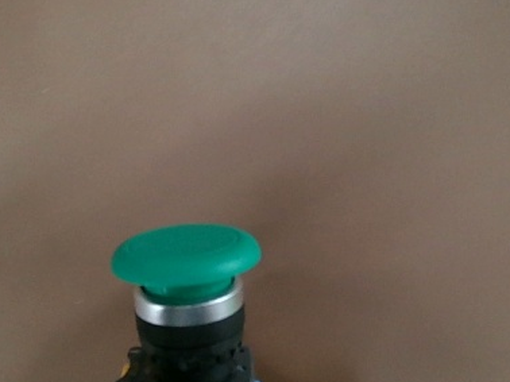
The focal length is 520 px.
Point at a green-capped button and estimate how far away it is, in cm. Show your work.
Position in the image: (184, 263)
Edges: (112, 264), (254, 264)
Size in pixels = 254 - 112 = 142 px
Physical size ≈ 3.6 cm
Distance from the camera = focal length · physical size / size in pixels = 520 · 3.6 / 142 = 13.2 cm
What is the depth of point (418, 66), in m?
0.35
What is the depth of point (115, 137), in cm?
38.2
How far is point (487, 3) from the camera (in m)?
0.34
